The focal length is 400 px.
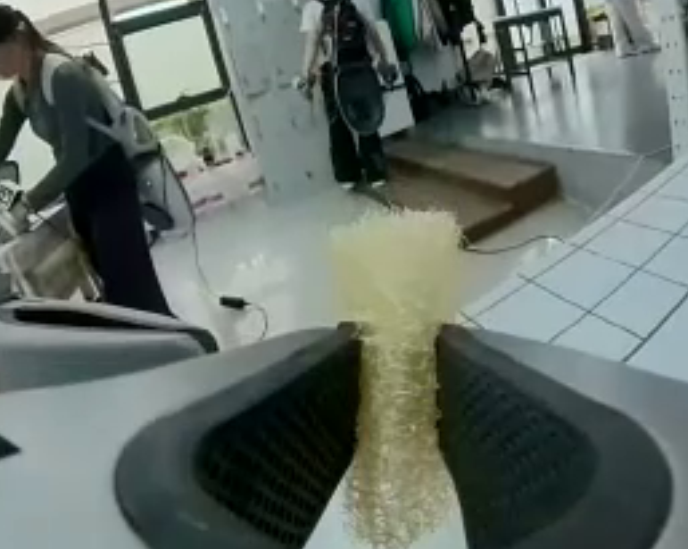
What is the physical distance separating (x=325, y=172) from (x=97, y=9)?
2.552 m

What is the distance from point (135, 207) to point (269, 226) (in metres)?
1.478

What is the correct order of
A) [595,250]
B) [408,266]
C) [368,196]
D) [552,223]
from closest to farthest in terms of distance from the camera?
1. [408,266]
2. [595,250]
3. [552,223]
4. [368,196]

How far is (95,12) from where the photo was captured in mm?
2848

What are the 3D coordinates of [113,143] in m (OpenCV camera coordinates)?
(-0.876, -0.435, 1.390)

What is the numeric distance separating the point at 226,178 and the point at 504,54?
3.037 meters

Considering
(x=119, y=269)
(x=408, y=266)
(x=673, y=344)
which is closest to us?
(x=408, y=266)

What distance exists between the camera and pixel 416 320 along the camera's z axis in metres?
0.108

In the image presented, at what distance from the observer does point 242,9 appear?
8.684ft

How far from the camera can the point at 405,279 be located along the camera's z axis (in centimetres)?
10.8

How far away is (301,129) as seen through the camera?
3.164 meters

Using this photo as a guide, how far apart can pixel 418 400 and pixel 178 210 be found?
1872 mm

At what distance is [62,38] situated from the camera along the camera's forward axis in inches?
113.00

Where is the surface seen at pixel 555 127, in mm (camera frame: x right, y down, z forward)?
(1288, -834, 2135)

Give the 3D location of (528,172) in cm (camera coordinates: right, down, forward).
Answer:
(97.4, -49.7, 195.8)

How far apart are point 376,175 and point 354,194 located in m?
0.235

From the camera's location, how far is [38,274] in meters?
1.181

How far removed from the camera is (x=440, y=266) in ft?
0.355

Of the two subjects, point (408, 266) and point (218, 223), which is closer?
point (408, 266)

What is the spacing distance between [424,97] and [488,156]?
1.577 m

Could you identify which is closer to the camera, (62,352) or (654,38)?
(62,352)

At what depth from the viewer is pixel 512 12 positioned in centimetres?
381.5

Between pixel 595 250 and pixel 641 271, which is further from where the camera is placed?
pixel 595 250
